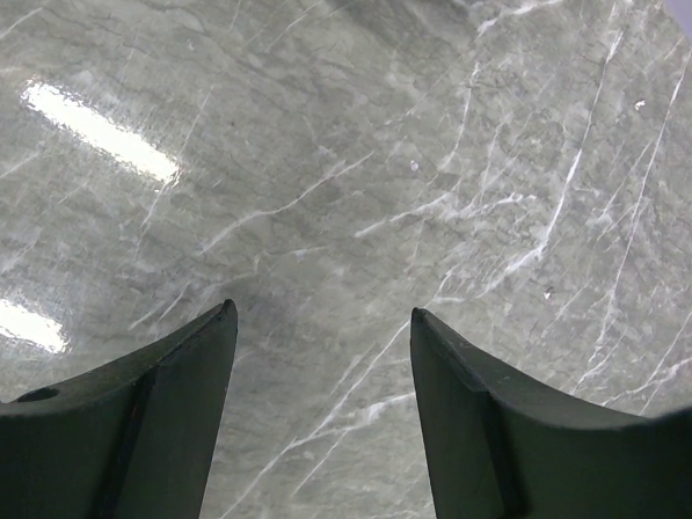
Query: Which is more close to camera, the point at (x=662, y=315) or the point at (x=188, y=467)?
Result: point at (x=188, y=467)
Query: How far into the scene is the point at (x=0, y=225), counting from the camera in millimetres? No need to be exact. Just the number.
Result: 221
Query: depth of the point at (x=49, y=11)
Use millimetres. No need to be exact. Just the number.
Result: 218
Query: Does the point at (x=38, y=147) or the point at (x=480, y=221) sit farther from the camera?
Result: point at (x=480, y=221)
